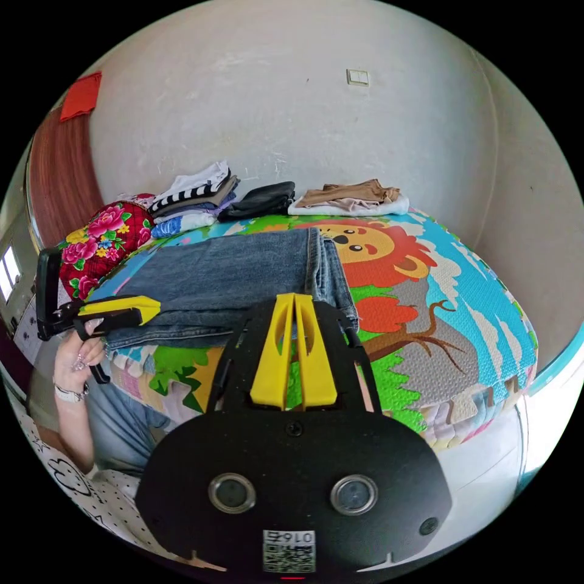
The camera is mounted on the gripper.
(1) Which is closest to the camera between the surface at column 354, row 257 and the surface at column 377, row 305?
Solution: The surface at column 377, row 305.
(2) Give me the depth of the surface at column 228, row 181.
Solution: 86.8 cm.
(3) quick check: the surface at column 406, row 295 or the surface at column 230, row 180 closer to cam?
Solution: The surface at column 406, row 295.
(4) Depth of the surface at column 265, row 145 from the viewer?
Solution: 82.1 cm.
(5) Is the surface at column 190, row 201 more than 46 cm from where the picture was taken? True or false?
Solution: True.
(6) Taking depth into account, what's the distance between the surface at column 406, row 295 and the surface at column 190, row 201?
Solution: 105.0 cm.
